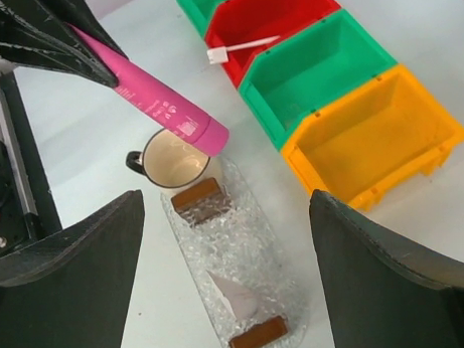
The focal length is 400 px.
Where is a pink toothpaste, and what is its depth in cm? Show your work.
Position in the image: (158, 101)
Edge pixels: (136, 106), (155, 78)
Span in the image = sqrt((155 - 136)^2 + (106 - 78)^2) = 34 px
Physical span: about 2.5 cm
Distance from the camera = focal length * physical span / span in the image = 400 * 2.5 / 34 = 29.4 cm
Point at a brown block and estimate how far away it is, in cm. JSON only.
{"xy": [268, 332], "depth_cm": 38.3}
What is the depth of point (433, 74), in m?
0.55
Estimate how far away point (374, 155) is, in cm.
51.9
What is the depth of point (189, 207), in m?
0.47
